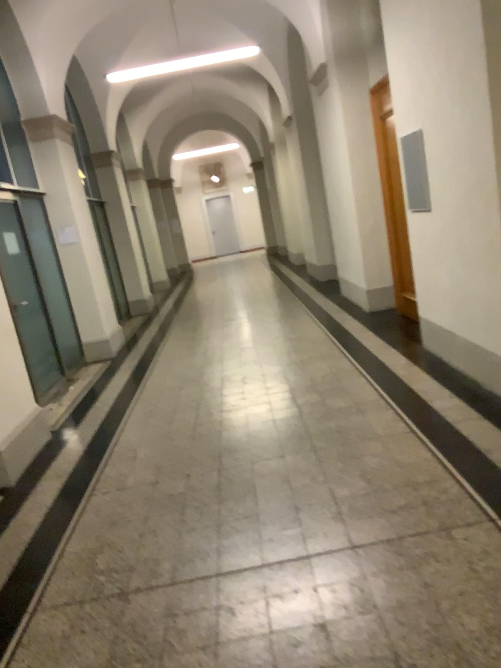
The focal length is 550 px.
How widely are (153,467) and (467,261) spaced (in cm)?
247

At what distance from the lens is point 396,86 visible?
14.4 feet

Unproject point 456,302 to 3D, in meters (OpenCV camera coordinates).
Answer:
(1.50, -0.17, 3.95)

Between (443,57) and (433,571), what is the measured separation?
3.00m

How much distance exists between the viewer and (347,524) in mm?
2533

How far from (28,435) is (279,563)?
2.55 m

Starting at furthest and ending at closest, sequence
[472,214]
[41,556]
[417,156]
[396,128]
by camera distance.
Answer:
[396,128] > [417,156] > [472,214] > [41,556]

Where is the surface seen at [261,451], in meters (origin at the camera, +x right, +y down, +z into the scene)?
(0.07, 0.79, 3.48)

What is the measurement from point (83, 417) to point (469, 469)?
324cm

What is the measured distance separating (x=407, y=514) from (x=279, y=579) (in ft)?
2.26

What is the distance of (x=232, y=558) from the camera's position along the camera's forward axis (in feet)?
8.03

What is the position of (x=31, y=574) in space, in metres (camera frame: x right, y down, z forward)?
(-1.06, 1.20, 2.65)

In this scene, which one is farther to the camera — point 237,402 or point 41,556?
point 237,402

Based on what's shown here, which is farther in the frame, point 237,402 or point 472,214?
point 237,402

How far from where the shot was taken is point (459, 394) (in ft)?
12.3

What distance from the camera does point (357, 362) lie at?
4836 mm

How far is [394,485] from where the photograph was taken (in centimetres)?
279

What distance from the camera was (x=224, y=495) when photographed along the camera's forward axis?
301cm

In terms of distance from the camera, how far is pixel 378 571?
2.18m

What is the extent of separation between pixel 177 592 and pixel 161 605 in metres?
0.09

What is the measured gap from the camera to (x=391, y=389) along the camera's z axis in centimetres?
407

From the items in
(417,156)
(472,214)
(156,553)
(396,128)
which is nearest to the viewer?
(156,553)
